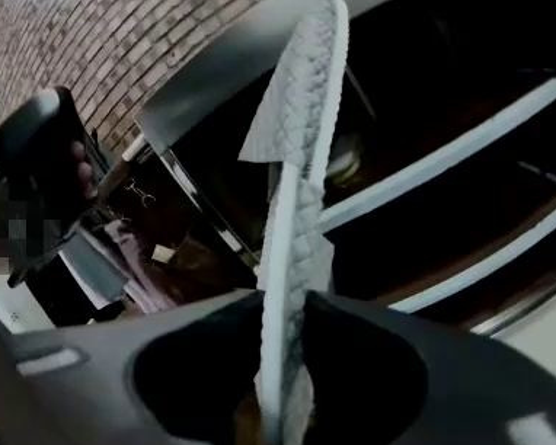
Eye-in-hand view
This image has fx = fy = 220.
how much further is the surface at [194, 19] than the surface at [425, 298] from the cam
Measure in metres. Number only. 0.100
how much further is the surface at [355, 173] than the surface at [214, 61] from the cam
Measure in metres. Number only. 0.177
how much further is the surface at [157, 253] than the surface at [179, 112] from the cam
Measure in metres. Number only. 0.119
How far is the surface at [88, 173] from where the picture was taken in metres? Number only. 0.171
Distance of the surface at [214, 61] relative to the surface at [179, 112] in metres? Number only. 0.086
